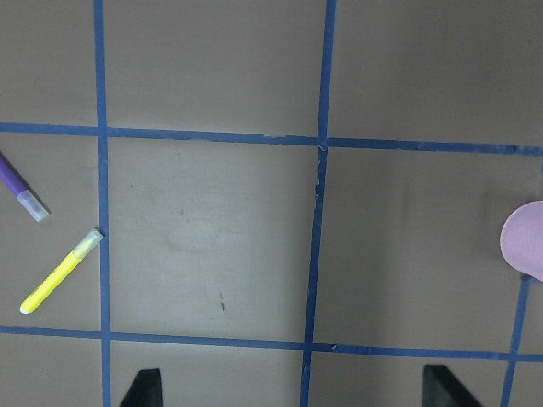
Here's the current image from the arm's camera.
Q: Left or right: where is the purple pen at pixel (2, 170) relative to the jaws?
A: left
Q: would 0.7 m of forward travel leave the gripper short of the purple pen at pixel (2, 170)
Reply YES or NO.
A: NO
